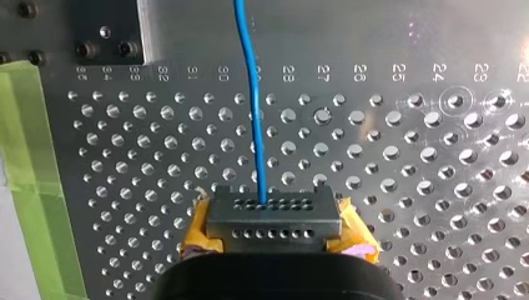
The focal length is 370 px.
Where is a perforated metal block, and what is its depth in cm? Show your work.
Position in the image: (288, 225)
Opposite edges: (207, 219), (339, 219)
Size in pixels = 339 - 207 = 132 px
Physical size ≈ 4.0 cm
Distance from the camera = focal length * physical size / size in pixels = 370 * 4.0 / 132 = 11.2 cm
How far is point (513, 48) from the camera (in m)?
0.185
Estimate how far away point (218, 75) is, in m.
0.227
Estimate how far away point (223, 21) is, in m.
0.216
